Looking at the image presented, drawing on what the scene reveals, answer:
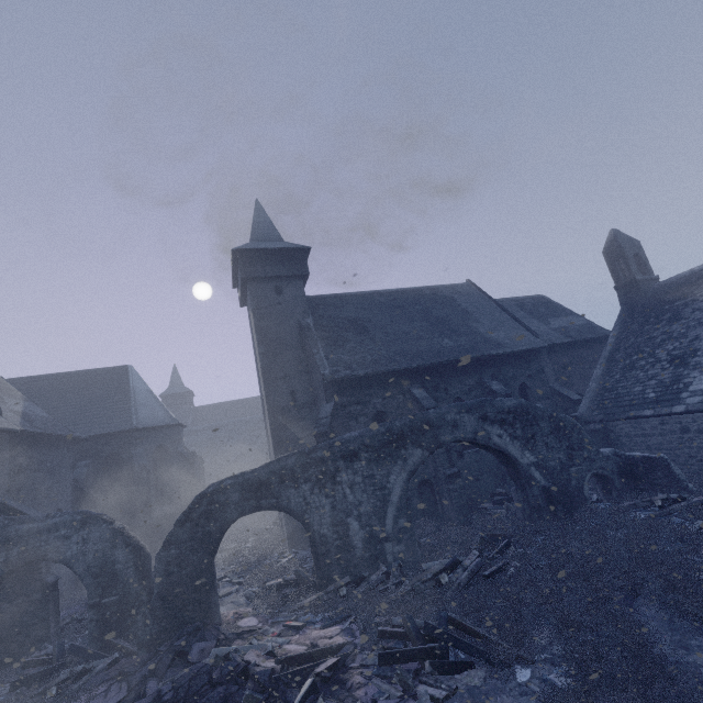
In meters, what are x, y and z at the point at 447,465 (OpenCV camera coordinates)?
(4.20, 4.96, 15.34)

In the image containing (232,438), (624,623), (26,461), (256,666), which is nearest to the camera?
(624,623)

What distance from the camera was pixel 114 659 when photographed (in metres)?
8.90

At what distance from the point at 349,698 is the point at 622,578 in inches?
246

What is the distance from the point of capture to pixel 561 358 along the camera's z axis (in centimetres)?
2108

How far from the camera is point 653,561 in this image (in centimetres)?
814

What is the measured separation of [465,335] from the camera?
2014 centimetres

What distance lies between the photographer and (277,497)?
10742 mm

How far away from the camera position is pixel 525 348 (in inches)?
766

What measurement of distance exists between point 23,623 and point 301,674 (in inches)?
401

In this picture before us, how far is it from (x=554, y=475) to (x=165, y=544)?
13.0 metres

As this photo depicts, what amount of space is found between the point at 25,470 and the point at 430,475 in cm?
1658

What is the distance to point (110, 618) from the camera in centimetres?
1001

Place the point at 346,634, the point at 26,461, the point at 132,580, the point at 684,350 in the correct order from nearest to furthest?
1. the point at 346,634
2. the point at 132,580
3. the point at 26,461
4. the point at 684,350

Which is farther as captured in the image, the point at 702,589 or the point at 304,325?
the point at 304,325

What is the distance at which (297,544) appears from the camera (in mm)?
16000

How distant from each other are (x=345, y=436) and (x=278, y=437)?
6.12 meters

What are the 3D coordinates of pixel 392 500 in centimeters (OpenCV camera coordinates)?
(134, 486, 1148)

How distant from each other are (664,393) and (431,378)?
379 inches

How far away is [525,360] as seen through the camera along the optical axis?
19.8 meters

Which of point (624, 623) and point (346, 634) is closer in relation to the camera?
point (624, 623)

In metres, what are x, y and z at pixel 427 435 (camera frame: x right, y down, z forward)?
(2.66, 2.93, 12.27)

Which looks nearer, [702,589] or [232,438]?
[702,589]
